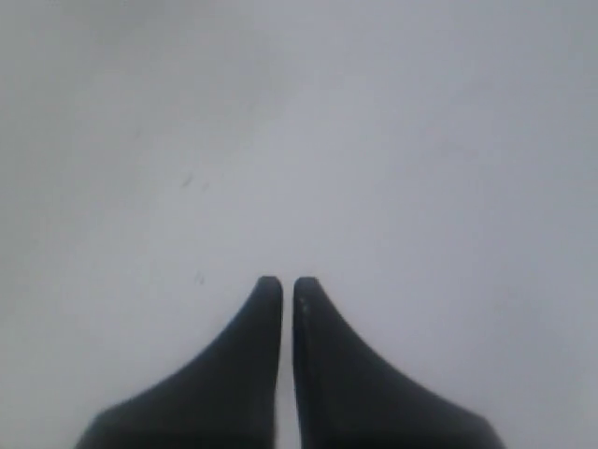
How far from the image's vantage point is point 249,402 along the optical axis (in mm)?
61

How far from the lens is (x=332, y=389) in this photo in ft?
0.218

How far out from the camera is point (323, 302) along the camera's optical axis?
0.332 ft

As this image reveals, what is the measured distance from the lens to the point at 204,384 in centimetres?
6.5

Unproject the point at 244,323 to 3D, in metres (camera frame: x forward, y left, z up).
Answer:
(0.088, 0.010, -0.023)

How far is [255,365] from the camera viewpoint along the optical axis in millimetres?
74

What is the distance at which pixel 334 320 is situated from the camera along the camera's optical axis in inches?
3.66

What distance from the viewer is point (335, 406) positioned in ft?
0.200

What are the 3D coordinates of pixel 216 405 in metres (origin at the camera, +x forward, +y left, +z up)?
(0.059, 0.010, -0.026)

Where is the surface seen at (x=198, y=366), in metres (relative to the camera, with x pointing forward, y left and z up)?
(0.072, 0.015, -0.025)

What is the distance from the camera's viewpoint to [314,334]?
0.281 ft

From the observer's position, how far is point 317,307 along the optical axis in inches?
3.84

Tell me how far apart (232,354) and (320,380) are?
16 mm
